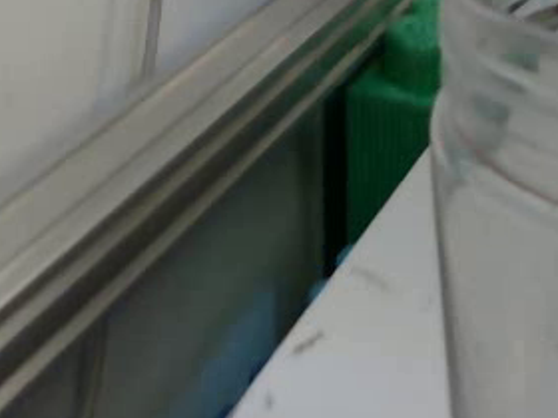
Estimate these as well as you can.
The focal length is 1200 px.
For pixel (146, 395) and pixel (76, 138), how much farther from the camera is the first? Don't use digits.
Fourteen centimetres
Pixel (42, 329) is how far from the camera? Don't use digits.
Fifty-six centimetres
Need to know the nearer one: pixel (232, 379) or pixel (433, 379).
Pixel (433, 379)
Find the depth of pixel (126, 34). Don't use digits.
Seventy-three centimetres
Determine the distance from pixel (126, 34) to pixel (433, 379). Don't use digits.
Thirty-five centimetres
